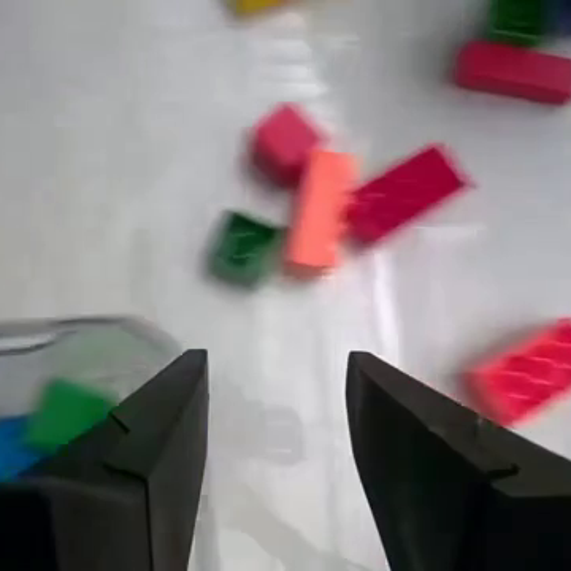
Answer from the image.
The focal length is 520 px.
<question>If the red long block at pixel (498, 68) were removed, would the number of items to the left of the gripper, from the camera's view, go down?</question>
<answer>no</answer>
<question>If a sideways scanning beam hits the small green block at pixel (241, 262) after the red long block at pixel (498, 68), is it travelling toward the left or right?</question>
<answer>left</answer>
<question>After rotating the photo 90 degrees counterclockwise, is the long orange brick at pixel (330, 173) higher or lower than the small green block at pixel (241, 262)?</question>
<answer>higher</answer>
